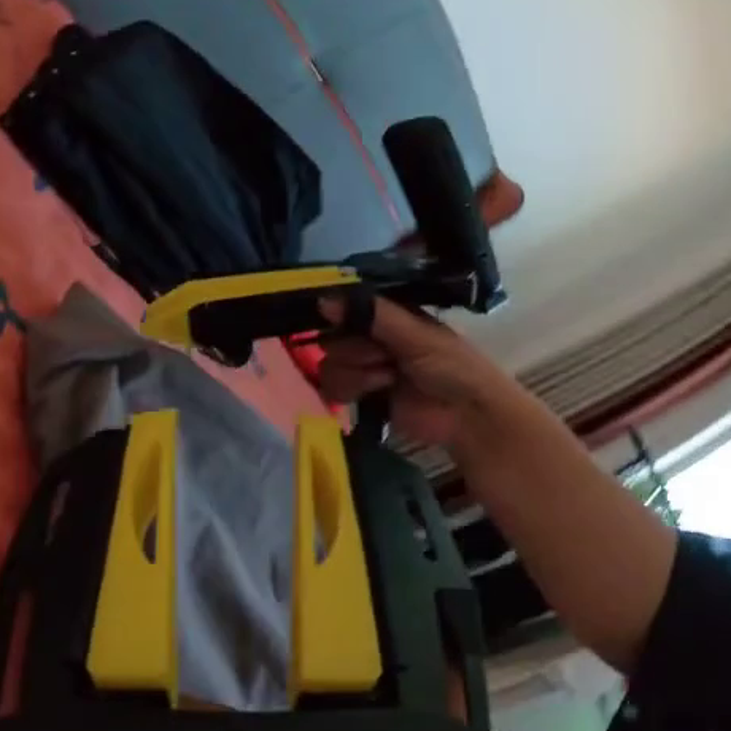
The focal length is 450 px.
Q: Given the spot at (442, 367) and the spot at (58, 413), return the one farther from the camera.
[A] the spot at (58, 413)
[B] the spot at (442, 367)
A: [B]
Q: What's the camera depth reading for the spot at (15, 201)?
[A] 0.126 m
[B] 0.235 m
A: [B]
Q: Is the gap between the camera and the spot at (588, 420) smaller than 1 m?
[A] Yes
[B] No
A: [B]
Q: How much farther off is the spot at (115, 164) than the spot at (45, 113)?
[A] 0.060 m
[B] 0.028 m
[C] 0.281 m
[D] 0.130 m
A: [A]
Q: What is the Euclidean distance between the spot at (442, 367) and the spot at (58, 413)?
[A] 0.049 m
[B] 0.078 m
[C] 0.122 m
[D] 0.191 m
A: [D]
